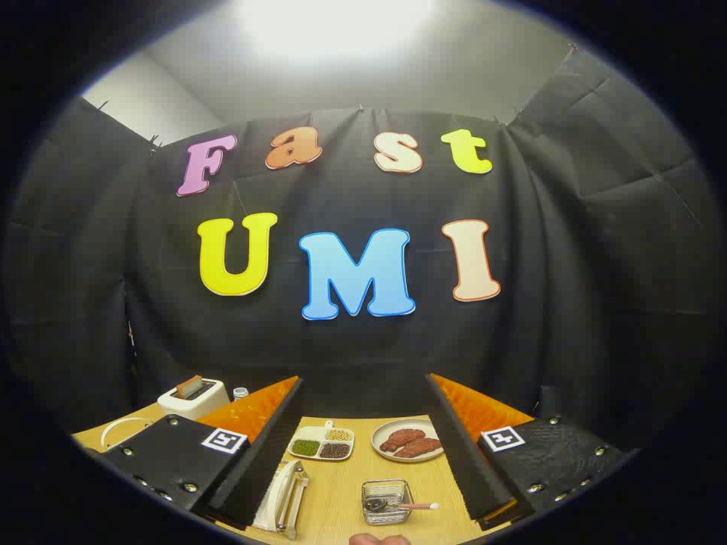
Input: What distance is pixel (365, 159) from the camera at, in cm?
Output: Approximately 71.9 cm.
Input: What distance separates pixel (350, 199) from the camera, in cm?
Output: Approximately 70.3 cm.
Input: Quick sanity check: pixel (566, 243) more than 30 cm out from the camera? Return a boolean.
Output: True
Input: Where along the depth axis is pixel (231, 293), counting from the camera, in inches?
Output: Approximately 26.3 in.
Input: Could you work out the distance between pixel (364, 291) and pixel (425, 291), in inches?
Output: Approximately 6.7 in.
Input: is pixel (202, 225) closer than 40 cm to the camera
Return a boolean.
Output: False
